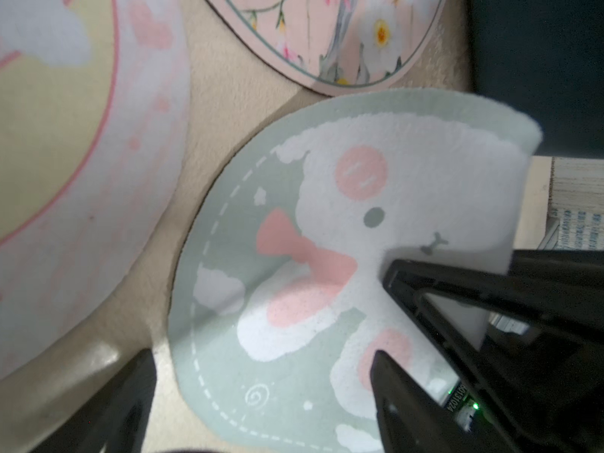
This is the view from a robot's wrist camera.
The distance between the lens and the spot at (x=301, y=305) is 12.6 cm.
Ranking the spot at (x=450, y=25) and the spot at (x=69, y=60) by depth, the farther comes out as the spot at (x=450, y=25).
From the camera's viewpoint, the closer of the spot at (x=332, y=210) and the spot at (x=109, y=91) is the spot at (x=109, y=91).
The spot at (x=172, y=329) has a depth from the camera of 9.1 cm.
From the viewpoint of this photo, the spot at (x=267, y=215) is 10.7 cm away.
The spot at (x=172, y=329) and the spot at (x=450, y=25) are 21.7 cm apart.
